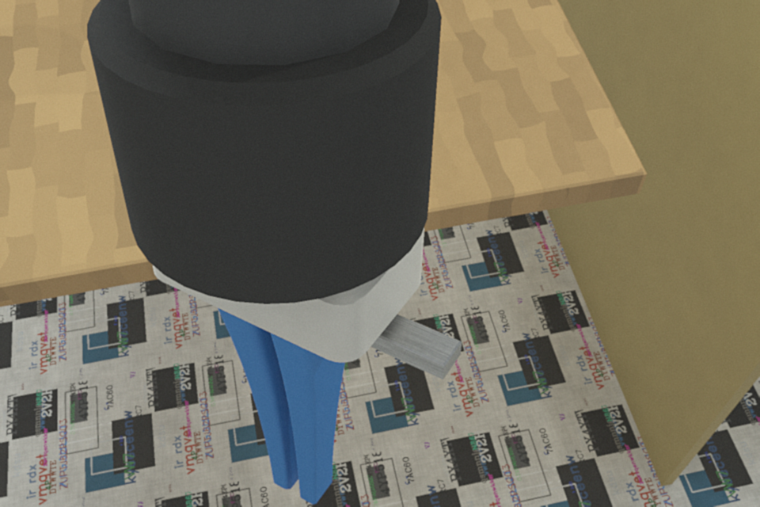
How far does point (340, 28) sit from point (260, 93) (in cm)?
2.0

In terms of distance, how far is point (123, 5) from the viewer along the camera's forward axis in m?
0.177

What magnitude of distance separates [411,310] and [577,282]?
13.60 inches

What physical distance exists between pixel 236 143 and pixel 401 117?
3.4 cm

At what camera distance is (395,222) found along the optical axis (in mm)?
189

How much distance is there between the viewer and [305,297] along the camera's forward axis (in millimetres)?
188

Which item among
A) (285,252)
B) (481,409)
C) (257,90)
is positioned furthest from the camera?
(481,409)

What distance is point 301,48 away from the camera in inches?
6.26

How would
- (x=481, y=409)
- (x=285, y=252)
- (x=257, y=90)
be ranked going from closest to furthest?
(x=257, y=90), (x=285, y=252), (x=481, y=409)

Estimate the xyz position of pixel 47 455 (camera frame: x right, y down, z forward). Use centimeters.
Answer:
(-59.7, 36.2, 152.9)

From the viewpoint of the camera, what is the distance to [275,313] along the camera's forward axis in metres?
0.210

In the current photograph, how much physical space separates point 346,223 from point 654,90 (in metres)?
1.182

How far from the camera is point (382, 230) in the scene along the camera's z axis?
0.187 metres

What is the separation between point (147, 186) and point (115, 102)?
1.8 cm

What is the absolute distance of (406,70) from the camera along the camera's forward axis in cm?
16.6

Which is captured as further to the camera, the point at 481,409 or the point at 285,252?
the point at 481,409

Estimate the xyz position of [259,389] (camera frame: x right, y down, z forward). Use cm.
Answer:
(-3.7, 4.1, 25.9)

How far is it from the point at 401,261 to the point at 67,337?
1.588 metres

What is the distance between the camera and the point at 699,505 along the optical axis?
147.6cm

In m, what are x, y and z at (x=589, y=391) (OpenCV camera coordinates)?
(0.393, 0.259, 1.599)

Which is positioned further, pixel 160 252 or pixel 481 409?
pixel 481 409

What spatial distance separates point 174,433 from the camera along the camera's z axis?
1.552m

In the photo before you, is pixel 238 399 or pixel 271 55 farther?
pixel 238 399
